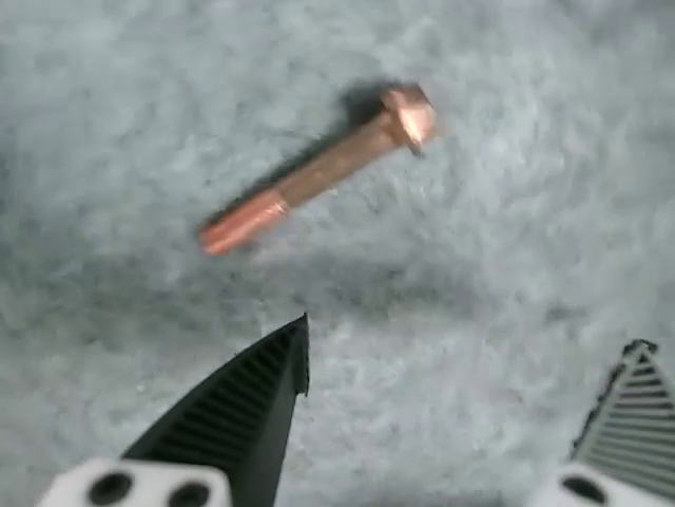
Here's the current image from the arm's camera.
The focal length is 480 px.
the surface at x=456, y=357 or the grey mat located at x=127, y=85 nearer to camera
grey mat located at x=127, y=85
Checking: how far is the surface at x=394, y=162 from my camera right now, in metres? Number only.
0.137
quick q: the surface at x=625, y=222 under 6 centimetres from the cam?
no
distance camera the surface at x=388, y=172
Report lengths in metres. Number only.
0.138
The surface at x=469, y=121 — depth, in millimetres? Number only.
132
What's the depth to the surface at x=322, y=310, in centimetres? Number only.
15.5
